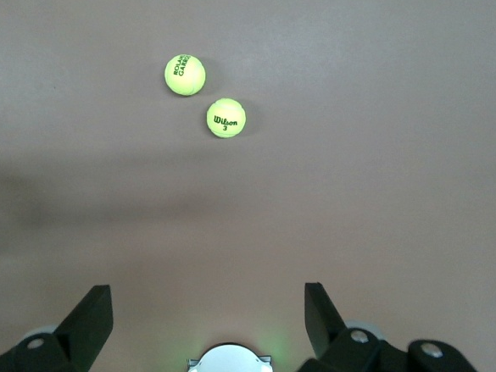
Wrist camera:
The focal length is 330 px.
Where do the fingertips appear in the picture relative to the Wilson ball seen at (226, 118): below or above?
Below
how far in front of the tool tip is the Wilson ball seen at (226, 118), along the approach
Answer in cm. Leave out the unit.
40
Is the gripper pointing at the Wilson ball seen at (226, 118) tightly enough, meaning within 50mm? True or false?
False
